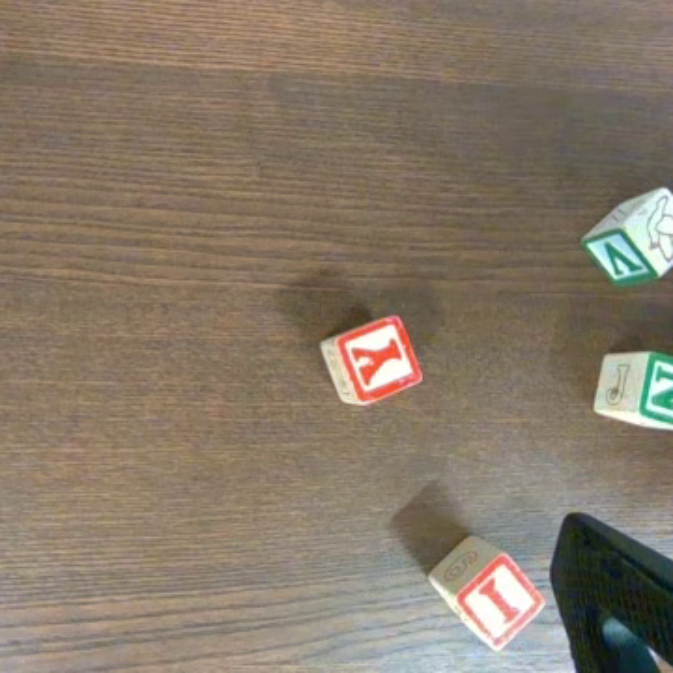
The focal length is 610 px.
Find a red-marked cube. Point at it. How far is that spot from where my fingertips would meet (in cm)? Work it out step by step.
Where the fingertips would meet: pixel (256, 554), depth: about 9.5 cm
Red-marked cube: pixel (369, 356), depth: about 25.1 cm
Forward = object depth - fingertip depth = 25.1 - 9.5 = 15.6 cm
Right of the fingertips: about 4.5 cm
Down from the fingertips: about -2.7 cm
Distance = sqrt(forward^2 + right^2 + down^2) = sqrt(15.6^2 + 4.5^2 + (-2.7)^2) = 16.5 cm
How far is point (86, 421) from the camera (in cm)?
26.9
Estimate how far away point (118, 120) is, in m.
0.281
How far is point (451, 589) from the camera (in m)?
0.259
